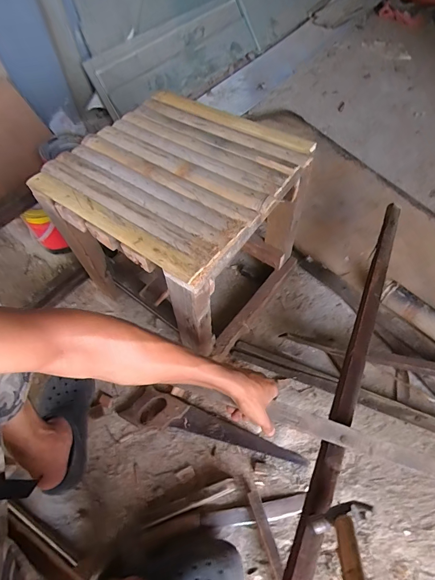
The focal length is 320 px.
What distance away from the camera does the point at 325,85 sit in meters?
1.479

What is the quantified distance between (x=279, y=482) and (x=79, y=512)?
1.395 feet

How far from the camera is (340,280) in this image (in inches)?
33.74

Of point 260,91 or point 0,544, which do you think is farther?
point 260,91

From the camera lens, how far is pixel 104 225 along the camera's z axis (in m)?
0.512

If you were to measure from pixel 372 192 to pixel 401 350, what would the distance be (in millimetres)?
549

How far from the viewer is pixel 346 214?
102.5 cm

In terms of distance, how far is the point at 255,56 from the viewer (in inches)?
63.26

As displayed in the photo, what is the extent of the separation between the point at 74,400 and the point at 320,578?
60.1 cm

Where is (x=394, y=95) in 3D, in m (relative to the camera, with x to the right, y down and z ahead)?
(0.791, -0.871, 1.452)

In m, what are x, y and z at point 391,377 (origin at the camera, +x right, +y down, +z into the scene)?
(0.414, 0.207, 0.771)

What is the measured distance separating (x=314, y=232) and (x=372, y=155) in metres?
0.499

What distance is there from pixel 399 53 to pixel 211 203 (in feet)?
5.937

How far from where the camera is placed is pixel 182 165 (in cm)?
58.3

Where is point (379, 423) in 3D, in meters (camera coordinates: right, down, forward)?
(0.361, 0.298, 0.722)

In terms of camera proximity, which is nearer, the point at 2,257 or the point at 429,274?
the point at 429,274

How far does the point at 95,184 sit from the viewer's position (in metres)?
0.555

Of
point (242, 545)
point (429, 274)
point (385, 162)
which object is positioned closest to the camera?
point (242, 545)

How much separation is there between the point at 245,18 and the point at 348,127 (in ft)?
3.297

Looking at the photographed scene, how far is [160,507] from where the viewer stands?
0.659m

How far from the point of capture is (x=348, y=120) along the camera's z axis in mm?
1348

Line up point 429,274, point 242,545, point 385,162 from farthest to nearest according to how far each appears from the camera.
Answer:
point 385,162
point 429,274
point 242,545

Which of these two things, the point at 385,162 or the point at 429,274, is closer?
the point at 429,274
